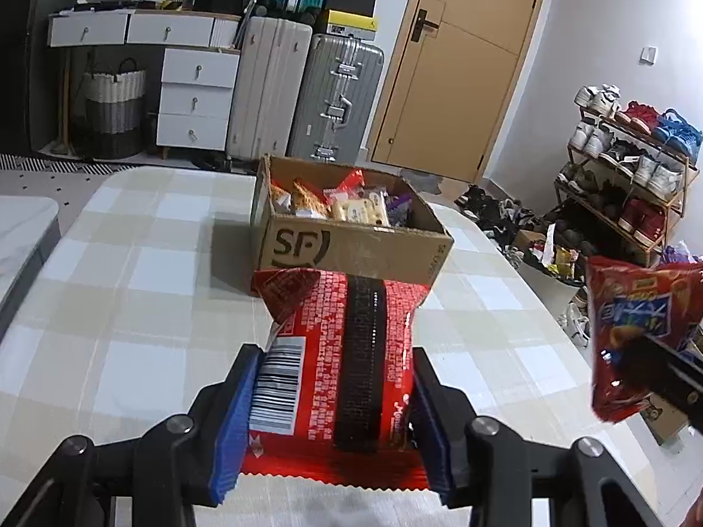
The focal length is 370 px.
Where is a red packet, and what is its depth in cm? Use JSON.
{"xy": [335, 376], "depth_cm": 10.0}
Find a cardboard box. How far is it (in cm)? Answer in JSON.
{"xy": [414, 253], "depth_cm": 47.9}
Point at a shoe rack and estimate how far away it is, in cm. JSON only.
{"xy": [640, 191], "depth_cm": 150.8}
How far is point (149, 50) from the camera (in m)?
1.82
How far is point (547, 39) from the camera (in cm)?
254.0
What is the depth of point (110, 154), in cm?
197.8
